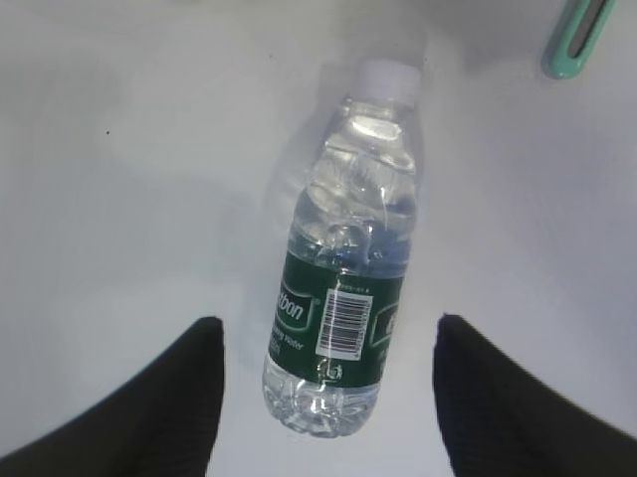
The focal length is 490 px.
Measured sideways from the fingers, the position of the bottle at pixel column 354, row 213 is 1.3 cm right.
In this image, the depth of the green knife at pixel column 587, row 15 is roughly 23.4 cm.
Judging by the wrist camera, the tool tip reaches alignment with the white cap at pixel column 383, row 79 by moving up.
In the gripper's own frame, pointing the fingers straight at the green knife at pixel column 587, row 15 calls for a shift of 12.4 cm right and 8.1 cm up.
